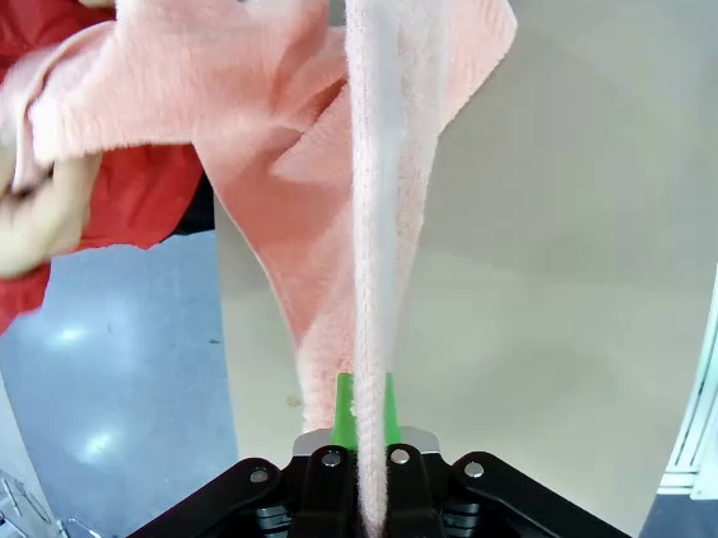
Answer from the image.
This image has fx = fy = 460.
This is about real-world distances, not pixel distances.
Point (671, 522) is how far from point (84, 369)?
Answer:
around 296.8 centimeters
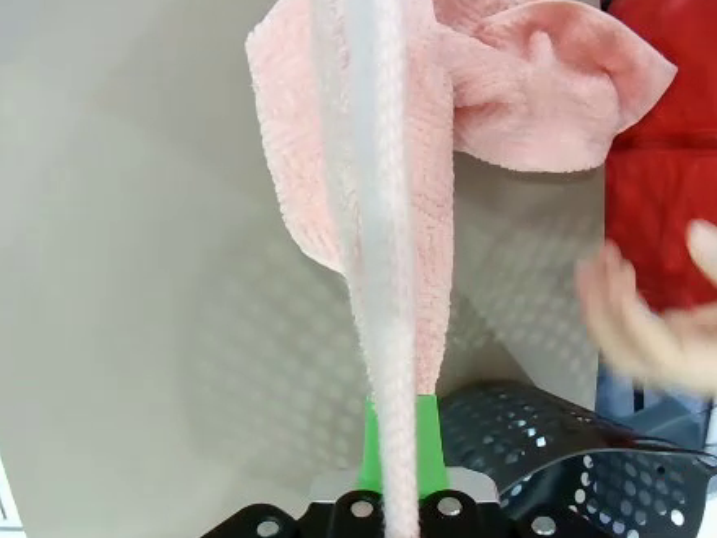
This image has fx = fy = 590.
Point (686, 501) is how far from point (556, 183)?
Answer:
around 31.2 centimeters
